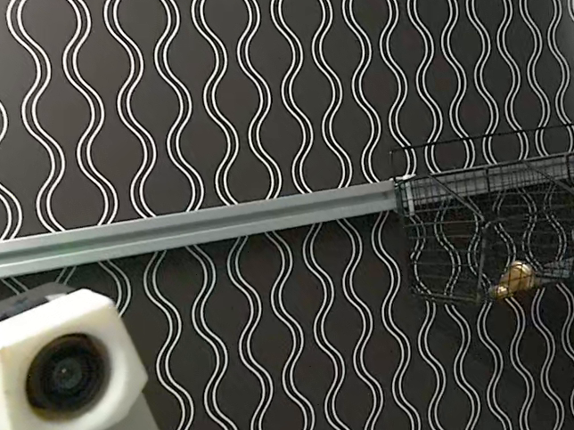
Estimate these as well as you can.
Measured from the camera, point <286, 190> is 0.633 m away.
The range from the camera to point <182, 311> is 0.600 m.
The range from the camera to point <472, 224> is 0.700 m.
Looking through the camera, point <452, 40> is about 0.700 m away.
Seen from the camera, point <437, 174> lies further off than point <27, 201> by about 0.097 m.
Point <484, 214> is at a depth of 0.702 m.
